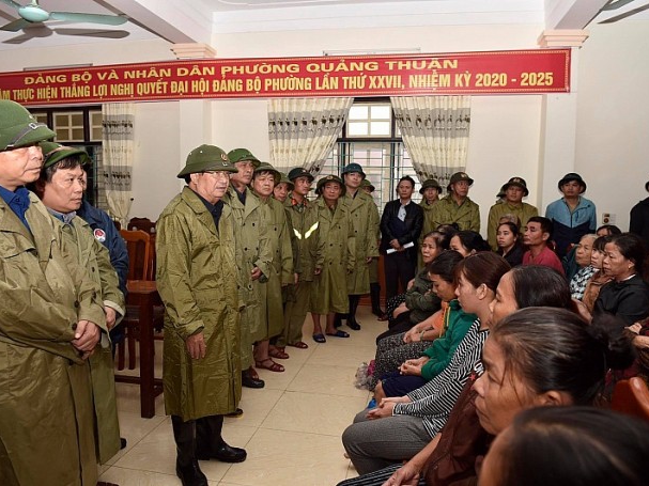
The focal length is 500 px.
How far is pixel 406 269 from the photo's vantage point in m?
5.06

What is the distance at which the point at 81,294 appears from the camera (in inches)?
68.2

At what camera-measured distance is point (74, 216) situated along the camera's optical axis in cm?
206

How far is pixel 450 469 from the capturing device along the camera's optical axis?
1.31 metres

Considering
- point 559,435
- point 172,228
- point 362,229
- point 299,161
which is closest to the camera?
point 559,435

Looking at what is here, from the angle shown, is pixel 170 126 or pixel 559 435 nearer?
pixel 559 435

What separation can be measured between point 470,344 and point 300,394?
1655 millimetres

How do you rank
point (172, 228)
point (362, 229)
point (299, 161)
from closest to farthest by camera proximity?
point (172, 228) → point (362, 229) → point (299, 161)

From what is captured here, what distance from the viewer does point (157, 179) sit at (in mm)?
6193

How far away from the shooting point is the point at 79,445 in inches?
65.6

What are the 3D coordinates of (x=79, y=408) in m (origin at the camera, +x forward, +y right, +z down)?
(1.67, -0.81, 0.55)

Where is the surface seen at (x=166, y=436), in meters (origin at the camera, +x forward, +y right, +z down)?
(2.66, -0.83, 1.02)

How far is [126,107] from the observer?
6.12m

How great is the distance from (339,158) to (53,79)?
11.8 feet

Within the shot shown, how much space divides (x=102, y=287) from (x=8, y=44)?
6124mm

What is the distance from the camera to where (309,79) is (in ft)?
18.1

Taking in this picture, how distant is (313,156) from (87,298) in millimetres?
4269

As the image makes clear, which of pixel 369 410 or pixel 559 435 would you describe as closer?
pixel 559 435

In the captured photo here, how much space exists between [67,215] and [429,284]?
2148mm

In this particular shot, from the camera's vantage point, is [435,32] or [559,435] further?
[435,32]

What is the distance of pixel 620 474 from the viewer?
50 cm

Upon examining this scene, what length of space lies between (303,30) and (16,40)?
3726 millimetres

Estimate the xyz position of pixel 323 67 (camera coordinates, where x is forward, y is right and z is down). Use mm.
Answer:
(5453, -12, -1898)
